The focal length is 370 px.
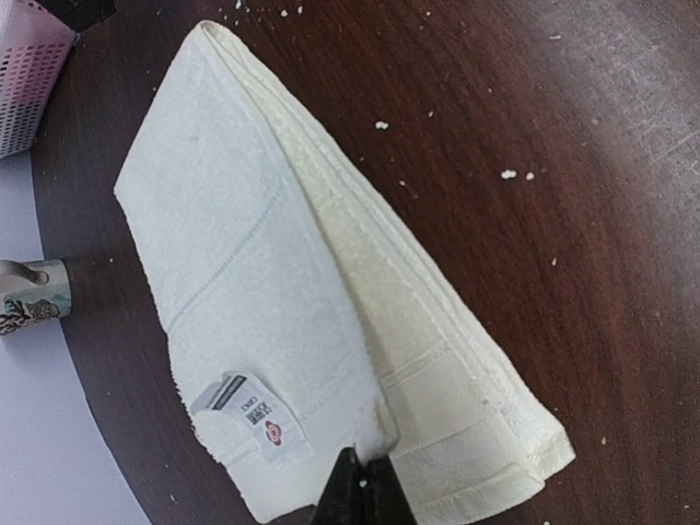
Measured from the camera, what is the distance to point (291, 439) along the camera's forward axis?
0.153 m

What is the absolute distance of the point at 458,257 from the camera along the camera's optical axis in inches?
4.91

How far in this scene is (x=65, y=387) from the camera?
39.4 centimetres

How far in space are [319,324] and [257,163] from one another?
0.237 feet

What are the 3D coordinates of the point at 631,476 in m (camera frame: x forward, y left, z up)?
(0.099, -0.104, -0.077)

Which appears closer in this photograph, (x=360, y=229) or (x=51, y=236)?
(x=360, y=229)

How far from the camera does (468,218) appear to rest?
0.396 feet

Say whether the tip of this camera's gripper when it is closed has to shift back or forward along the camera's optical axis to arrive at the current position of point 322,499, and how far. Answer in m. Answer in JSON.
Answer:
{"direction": "back", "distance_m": 0.026}

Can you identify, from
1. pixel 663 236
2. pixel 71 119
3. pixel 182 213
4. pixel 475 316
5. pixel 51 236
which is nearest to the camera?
pixel 663 236

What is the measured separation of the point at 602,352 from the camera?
0.103 meters

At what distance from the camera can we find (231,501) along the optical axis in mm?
236

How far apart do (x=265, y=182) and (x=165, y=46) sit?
0.157 m

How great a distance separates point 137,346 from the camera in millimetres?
266

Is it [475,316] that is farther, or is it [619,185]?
[475,316]

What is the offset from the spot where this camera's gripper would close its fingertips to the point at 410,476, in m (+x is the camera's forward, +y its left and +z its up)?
(0.043, -0.020, -0.031)

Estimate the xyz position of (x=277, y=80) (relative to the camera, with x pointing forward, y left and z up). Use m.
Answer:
(0.148, 0.037, 0.087)

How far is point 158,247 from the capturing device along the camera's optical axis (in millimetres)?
189

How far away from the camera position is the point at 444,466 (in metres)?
0.130

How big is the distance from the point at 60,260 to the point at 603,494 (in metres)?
0.552

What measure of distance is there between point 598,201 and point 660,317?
43 mm

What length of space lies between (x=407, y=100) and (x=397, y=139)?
15 mm

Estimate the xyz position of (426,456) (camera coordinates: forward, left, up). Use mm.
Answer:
(133, -26, -73)

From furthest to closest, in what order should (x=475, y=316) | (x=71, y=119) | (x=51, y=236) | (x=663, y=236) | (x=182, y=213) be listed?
(x=51, y=236)
(x=71, y=119)
(x=182, y=213)
(x=475, y=316)
(x=663, y=236)

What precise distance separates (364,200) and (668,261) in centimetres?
10.8

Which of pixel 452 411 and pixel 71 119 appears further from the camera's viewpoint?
pixel 71 119

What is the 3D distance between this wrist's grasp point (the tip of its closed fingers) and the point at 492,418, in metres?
0.055

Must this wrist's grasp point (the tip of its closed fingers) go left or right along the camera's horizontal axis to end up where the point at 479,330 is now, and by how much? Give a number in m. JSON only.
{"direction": "right", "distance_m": 0.041}
